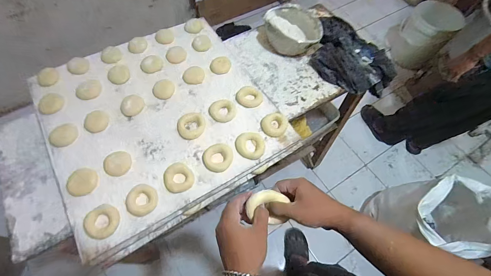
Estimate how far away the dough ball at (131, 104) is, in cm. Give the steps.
Opposite edges: (120, 105), (145, 105)
Physical size ≈ 6.7 cm
Size in the image = 145 − 120 = 25 px
Focal length ≈ 260 px
Depth = focal length × physical size ÷ size in the image = 260 × 6.7 ÷ 25 = 69.7 cm
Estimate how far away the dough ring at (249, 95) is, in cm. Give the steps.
Opposite edges: (235, 97), (263, 97)
Physical size ≈ 8.0 cm
Size in the image = 263 − 235 = 28 px
Depth = focal length × physical size ÷ size in the image = 260 × 8.0 ÷ 28 = 74.3 cm
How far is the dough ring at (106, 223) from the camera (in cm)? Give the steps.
Opposite edges: (83, 221), (119, 221)
Physical size ≈ 7.9 cm
Size in the image = 119 − 83 = 36 px
Depth = focal length × physical size ÷ size in the image = 260 × 7.9 ÷ 36 = 57.1 cm
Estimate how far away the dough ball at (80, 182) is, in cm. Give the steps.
Opposite edges: (66, 182), (97, 182)
Physical size ≈ 7.3 cm
Size in the image = 97 − 66 = 31 px
Depth = focal length × physical size ÷ size in the image = 260 × 7.3 ÷ 31 = 61.2 cm
